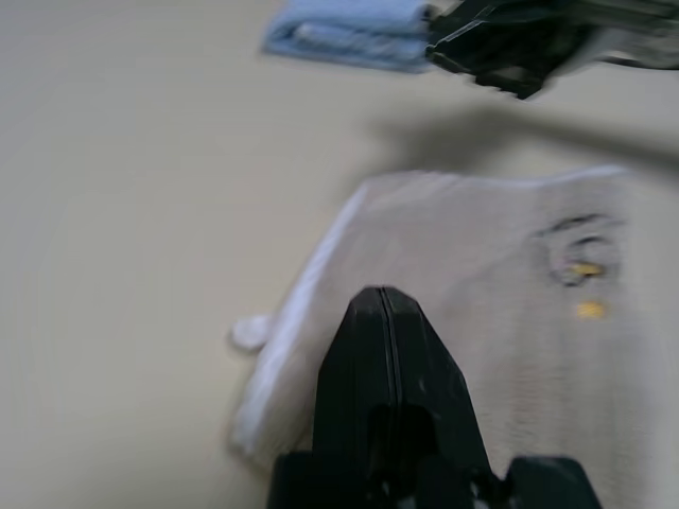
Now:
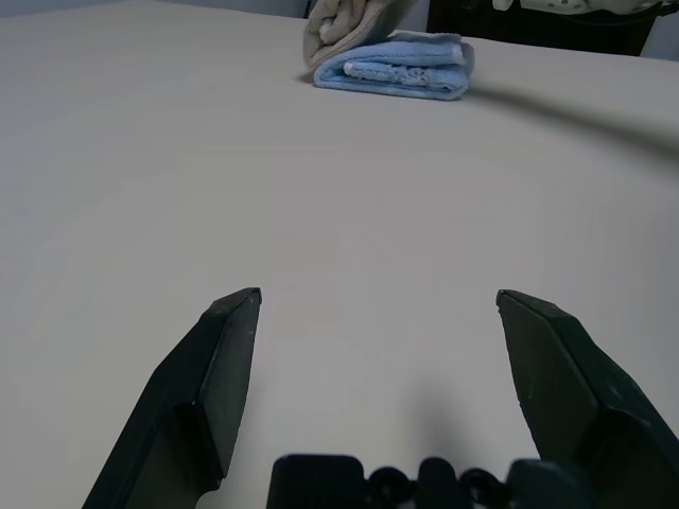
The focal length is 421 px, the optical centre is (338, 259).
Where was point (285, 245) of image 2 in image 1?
[246, 277]
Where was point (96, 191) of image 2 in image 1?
out of view
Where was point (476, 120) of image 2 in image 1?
[449, 98]
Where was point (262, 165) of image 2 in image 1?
[209, 162]
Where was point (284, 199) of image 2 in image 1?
[240, 211]
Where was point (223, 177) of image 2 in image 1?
[161, 180]
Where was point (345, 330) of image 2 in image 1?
hidden
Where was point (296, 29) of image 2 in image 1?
out of view
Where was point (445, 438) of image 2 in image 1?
out of view
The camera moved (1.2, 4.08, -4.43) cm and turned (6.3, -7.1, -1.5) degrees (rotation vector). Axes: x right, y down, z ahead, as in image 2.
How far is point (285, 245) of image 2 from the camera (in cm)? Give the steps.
Same point in image 1: (246, 277)
Lens distortion: small
Corrected for the turn = (246, 277) rotated by (-6.3, 7.1, 1.5) degrees = (298, 321)
Shift in y = 321 − 245 = 76 px
Pixels from centre = 321 − 259 = 62 px
Depth = (focal length × move down − pixels from centre × move ahead) / shift = (421 × 4.08 − 62 × (-4.43)) / 76 = (1717.68 − (-274.66)) / 76 = 1992.34 / 76 = 26.2 cm
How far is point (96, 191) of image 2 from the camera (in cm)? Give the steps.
Same point in image 1: out of view, so can't triangulate
Depth ≈ 30.3 cm
